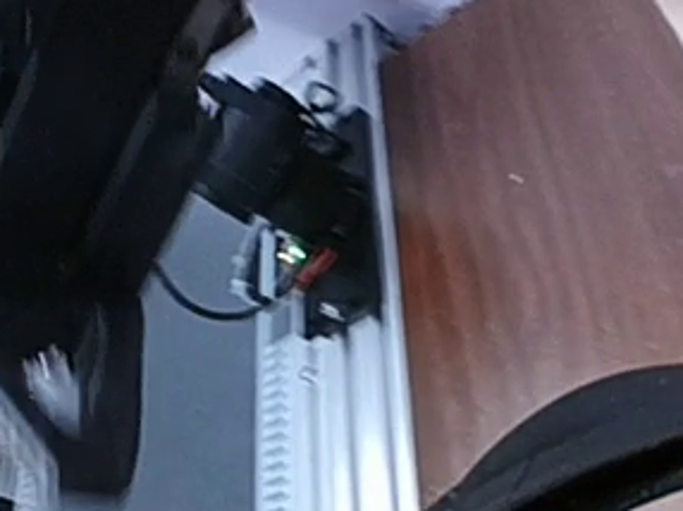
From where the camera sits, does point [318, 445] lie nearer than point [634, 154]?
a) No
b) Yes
a) No
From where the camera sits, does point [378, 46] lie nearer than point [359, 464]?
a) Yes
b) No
b) No
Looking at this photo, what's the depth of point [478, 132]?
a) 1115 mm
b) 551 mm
b) 551 mm
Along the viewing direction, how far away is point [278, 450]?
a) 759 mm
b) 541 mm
b) 541 mm
